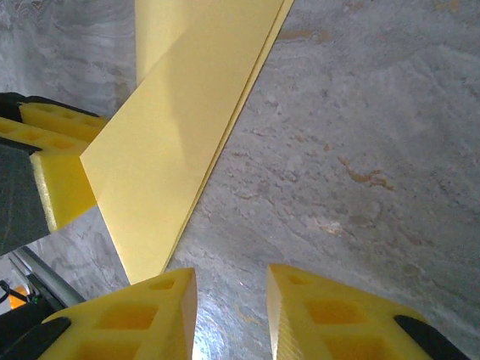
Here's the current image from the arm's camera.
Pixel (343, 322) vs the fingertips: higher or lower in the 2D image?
lower
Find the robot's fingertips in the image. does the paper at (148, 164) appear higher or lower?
higher
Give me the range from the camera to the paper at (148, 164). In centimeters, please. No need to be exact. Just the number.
14
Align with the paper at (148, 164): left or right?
left
